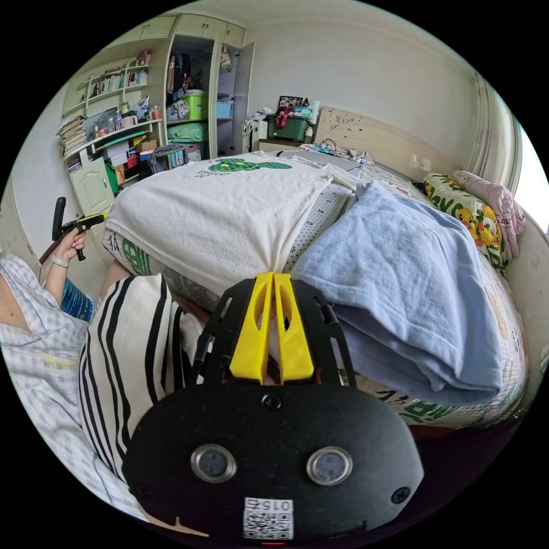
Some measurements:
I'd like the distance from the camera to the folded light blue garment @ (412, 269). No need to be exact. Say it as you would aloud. one hundred seventy-five millimetres
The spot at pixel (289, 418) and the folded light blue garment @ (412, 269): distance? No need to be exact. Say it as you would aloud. two hundred thirty-five millimetres
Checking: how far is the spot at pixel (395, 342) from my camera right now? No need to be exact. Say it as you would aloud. one hundred forty-four millimetres
